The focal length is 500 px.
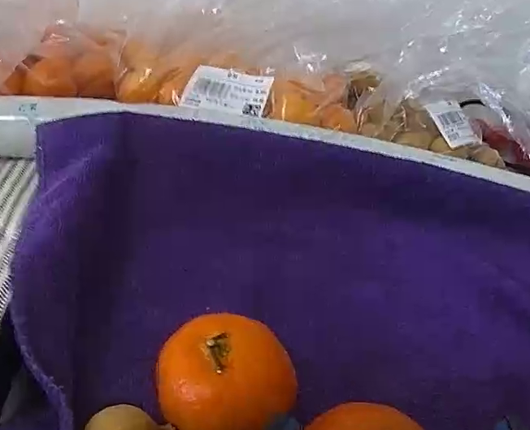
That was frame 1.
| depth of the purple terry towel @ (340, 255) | 9.0 inches |
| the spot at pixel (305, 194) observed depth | 9.9 inches |
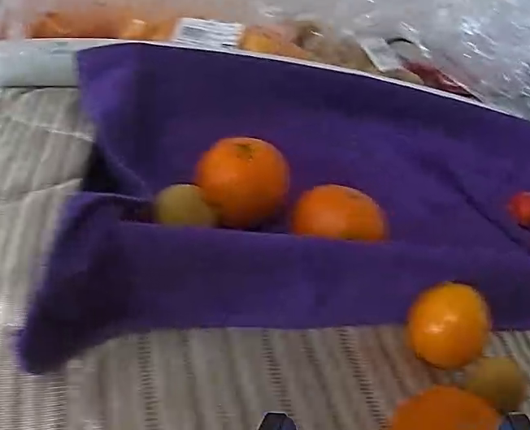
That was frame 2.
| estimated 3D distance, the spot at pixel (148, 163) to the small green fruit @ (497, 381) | 7.7 inches |
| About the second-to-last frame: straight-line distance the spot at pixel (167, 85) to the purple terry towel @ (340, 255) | 6.9 inches |
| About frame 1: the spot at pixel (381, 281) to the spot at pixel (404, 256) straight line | 1.0 inches |
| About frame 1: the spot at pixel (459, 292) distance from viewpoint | 8.7 inches |
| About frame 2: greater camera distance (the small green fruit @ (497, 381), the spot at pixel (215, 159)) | The spot at pixel (215, 159) |
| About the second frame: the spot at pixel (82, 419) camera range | 5.7 inches |
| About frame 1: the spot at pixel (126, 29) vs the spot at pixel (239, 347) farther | The spot at pixel (126, 29) |
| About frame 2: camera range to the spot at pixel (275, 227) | 9.3 inches |
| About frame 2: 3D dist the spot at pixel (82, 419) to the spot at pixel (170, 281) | 2.2 inches |
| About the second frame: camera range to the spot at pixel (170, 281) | 6.9 inches |
